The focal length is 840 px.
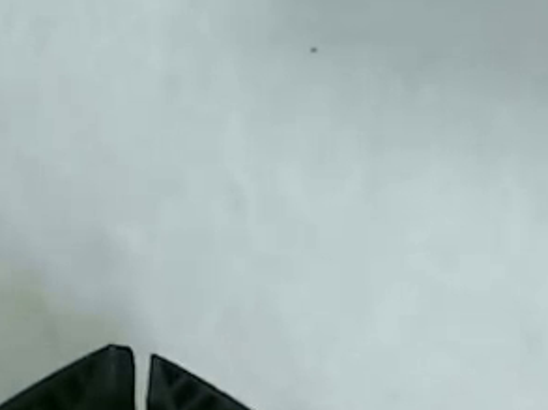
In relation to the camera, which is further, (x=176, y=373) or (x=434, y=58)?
(x=434, y=58)

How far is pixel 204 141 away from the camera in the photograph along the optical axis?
14.4 centimetres

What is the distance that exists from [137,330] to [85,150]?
0.032 metres

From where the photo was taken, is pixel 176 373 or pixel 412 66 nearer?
pixel 176 373

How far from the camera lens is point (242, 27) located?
5.82 inches

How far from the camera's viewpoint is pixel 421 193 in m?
0.147

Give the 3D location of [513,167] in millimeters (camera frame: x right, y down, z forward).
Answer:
(40, -6, 150)

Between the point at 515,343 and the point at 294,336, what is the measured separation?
3.7cm

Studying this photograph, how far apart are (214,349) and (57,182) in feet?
0.126

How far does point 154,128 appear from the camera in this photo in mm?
143

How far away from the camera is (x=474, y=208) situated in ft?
0.486

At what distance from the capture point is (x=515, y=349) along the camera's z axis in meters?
0.145

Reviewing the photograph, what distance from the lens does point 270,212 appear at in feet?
0.470

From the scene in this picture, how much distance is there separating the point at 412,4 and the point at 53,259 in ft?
0.249

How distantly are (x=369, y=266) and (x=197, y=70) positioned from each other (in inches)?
1.75

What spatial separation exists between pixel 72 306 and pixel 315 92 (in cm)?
5.5

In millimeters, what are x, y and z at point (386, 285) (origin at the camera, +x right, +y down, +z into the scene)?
(19, 14, 144)

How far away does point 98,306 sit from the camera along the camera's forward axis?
0.448 feet

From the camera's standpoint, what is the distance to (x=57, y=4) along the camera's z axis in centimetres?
14.4

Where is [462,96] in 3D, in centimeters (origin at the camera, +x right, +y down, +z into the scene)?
(3.2, -1.8, 15.1)
